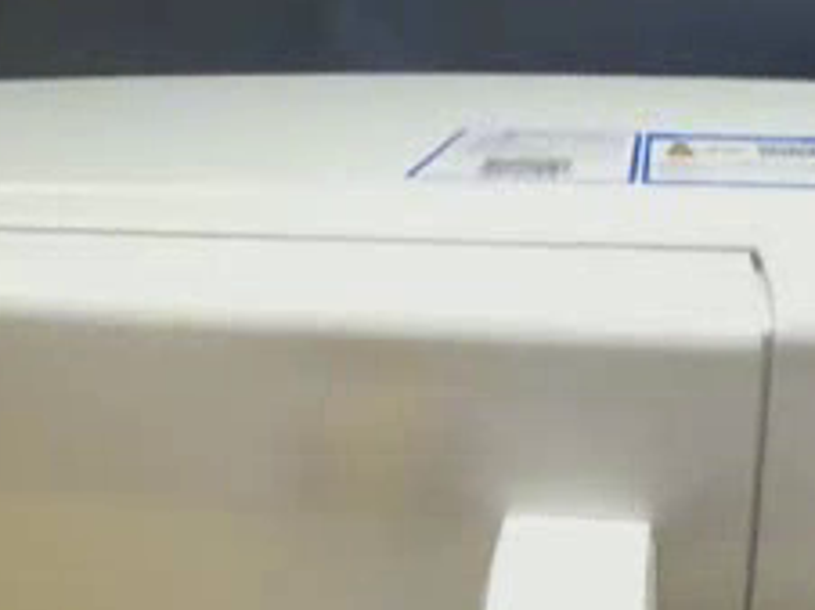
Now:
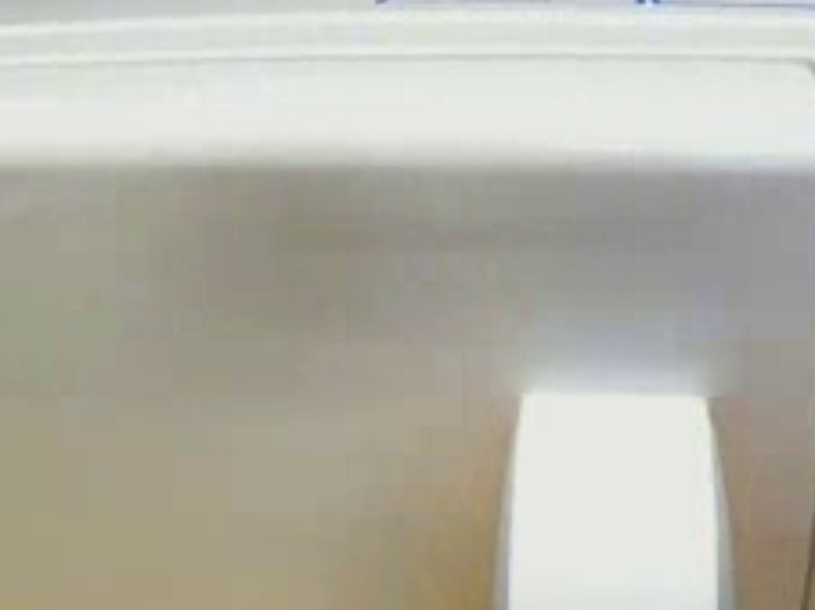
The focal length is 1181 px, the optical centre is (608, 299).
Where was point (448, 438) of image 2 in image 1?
[435, 546]
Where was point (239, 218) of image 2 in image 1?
[278, 380]
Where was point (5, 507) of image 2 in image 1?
[83, 592]
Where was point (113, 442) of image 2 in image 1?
[174, 546]
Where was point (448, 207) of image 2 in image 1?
[439, 378]
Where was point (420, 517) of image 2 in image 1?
out of view
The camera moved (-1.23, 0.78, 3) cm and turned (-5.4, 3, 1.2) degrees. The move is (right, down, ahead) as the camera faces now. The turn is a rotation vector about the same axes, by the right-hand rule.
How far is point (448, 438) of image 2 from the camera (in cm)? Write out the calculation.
Same point in image 1: (435, 546)
Lens distortion: too large to triangulate
Estimated depth ~ 11.6 cm
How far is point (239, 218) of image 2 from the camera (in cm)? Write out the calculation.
Same point in image 1: (278, 380)
Lens distortion: too large to triangulate
Estimated depth ~ 10.6 cm
